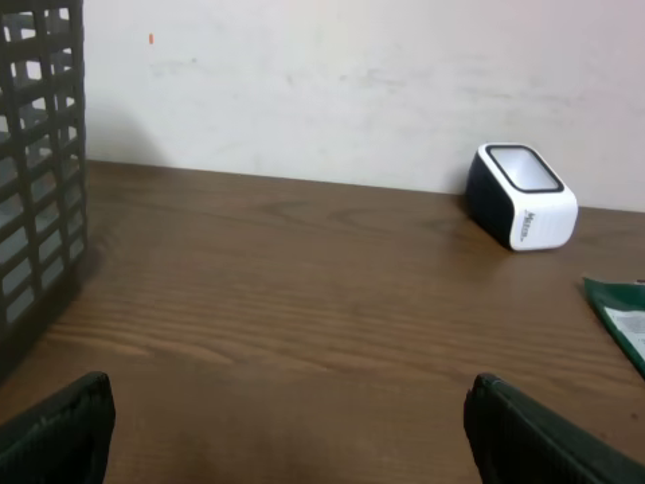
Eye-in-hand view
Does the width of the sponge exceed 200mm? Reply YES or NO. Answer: I can't find the sponge in this picture.
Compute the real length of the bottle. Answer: This image doesn't seem to have a bottle in it.
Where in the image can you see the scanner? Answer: (522, 196)
